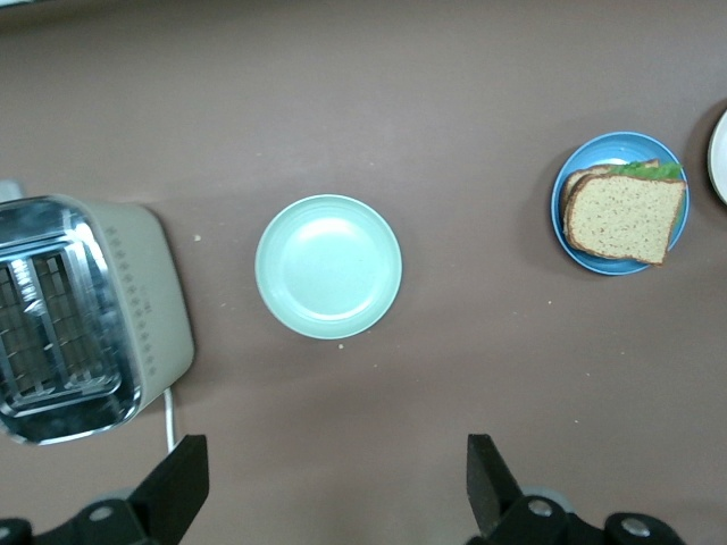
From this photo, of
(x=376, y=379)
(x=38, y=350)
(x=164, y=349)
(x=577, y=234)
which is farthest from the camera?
(x=376, y=379)

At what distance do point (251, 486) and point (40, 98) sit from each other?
2.031 ft

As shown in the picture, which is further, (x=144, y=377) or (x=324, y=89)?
(x=324, y=89)

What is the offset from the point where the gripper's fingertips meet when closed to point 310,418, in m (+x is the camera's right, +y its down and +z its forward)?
(-0.074, 0.147, 0.487)

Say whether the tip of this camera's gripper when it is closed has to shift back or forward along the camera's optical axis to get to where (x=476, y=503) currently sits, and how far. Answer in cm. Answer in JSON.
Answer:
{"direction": "back", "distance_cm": 2.7}

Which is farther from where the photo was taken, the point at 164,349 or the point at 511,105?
the point at 511,105

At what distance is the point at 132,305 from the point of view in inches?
18.42

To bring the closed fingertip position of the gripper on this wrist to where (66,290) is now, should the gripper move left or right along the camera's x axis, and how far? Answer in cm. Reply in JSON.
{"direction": "left", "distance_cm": 30.0}

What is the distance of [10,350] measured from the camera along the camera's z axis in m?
0.439

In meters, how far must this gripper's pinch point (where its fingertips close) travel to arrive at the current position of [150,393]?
0.397

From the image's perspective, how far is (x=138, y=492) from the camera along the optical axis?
0.114 meters

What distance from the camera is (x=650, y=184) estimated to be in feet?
1.883

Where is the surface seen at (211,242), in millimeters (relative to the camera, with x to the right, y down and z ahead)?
(-218, -49, 617)

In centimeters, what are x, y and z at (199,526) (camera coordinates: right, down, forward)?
(-25.5, 37.8, 66.2)

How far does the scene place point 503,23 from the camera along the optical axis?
60.4 centimetres

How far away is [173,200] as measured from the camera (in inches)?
23.93

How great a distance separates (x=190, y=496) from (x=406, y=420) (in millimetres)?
555

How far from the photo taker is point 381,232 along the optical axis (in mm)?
608

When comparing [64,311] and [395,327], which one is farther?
[395,327]

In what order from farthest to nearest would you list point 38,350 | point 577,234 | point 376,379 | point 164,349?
point 376,379, point 577,234, point 164,349, point 38,350

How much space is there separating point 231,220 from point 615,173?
1.732ft

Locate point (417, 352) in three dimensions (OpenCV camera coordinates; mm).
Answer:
(74, 111, 648)

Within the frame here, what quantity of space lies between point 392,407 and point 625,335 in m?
0.369

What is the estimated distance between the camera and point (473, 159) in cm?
62.3

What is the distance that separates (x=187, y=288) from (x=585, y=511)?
699 mm

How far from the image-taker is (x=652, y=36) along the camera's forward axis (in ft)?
2.024

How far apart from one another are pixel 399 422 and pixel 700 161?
58.8cm
